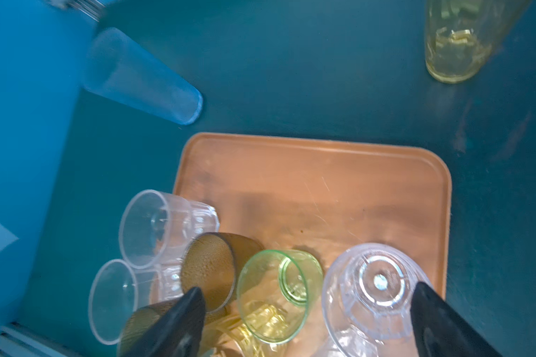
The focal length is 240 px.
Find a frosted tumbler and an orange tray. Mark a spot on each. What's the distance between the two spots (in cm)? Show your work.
Frosted tumbler: at (127, 76), depth ≈ 29.8 cm
Orange tray: at (315, 196), depth ≈ 30.3 cm
Offset in the image plane ≈ 27.5 cm
Depth offset = 30.3 - 29.8 = 0.5 cm
Straight-line distance = sqrt(offset in the image plane^2 + depth offset^2) = sqrt(27.5^2 + 0.5^2) = 27.5 cm
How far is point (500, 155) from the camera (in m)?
0.24
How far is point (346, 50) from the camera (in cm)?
33.4
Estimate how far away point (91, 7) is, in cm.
61.0
